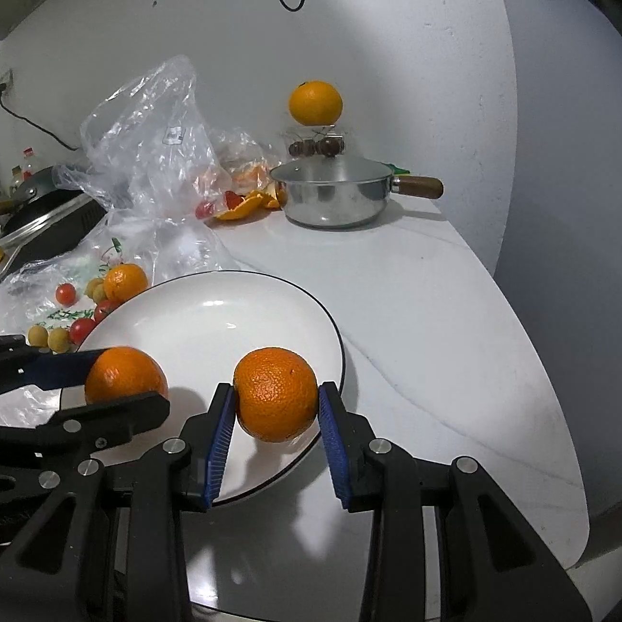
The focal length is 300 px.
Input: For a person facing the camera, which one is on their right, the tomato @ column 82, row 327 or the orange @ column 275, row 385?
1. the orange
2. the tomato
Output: 2
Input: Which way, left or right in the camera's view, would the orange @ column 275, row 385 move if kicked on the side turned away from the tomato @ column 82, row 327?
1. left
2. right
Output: 1
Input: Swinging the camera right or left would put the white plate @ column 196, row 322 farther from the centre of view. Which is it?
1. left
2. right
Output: 2
